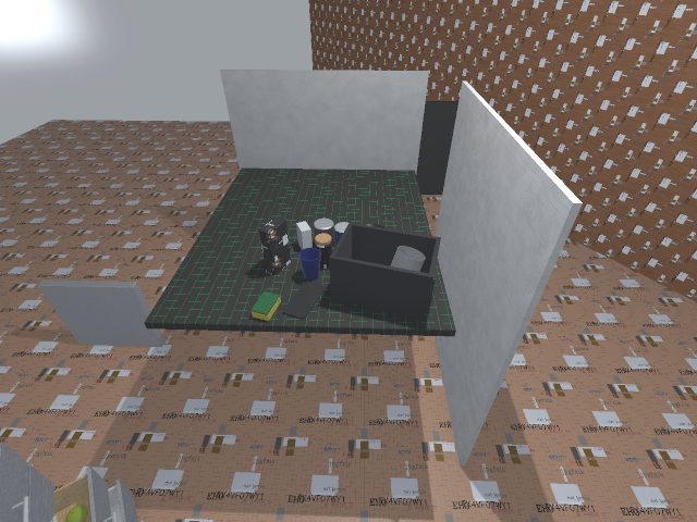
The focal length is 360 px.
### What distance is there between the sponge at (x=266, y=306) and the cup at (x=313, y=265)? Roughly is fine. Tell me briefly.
Around 0.2 metres.

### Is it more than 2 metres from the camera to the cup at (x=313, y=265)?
no

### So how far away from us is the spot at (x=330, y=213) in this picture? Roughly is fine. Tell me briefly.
Roughly 1.6 metres from the viewpoint.

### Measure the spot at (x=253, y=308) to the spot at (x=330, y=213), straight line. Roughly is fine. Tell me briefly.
Looks like 0.6 metres.

